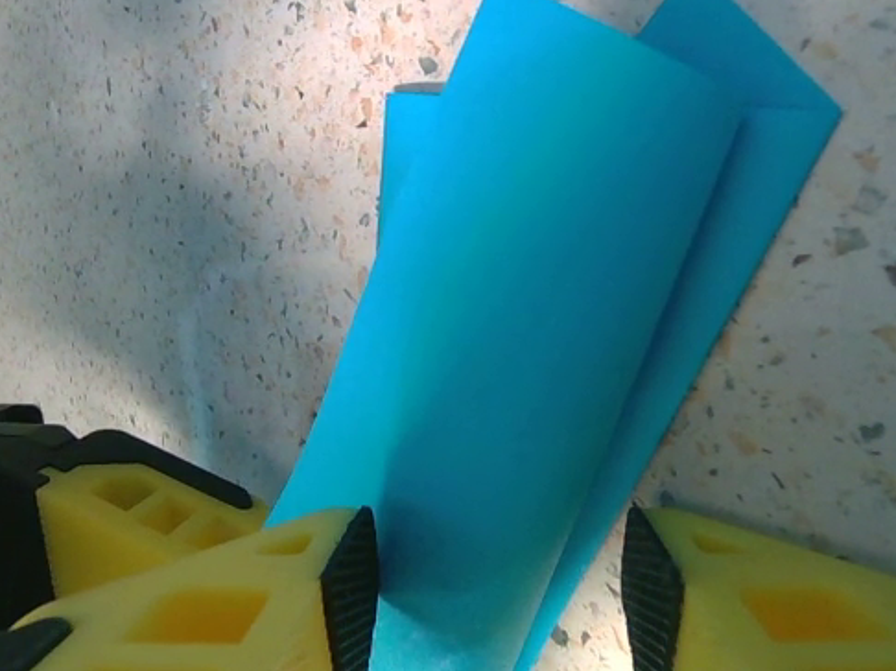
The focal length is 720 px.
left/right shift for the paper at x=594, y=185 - right 1.0 centimeters
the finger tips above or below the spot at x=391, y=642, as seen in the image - above
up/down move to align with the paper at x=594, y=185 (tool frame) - up 4.7 centimeters
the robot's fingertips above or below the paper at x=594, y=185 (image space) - below
